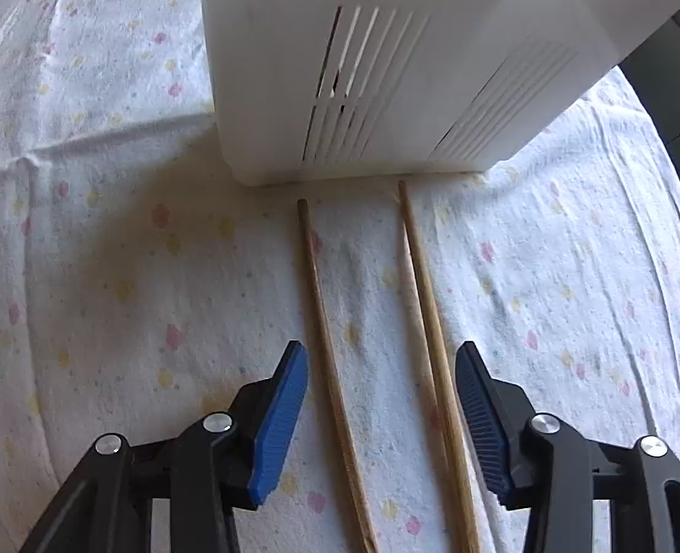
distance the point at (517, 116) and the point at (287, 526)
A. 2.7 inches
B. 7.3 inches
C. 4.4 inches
B.
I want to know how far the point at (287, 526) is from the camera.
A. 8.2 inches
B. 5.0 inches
B.
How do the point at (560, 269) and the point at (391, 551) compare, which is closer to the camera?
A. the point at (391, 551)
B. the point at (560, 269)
A.
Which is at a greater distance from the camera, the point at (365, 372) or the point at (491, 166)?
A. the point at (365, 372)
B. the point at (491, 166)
B.
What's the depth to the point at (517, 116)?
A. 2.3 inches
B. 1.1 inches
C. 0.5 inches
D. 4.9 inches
D.
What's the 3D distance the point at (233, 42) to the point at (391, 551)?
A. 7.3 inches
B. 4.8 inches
A.
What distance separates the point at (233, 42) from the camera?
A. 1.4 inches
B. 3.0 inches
B.
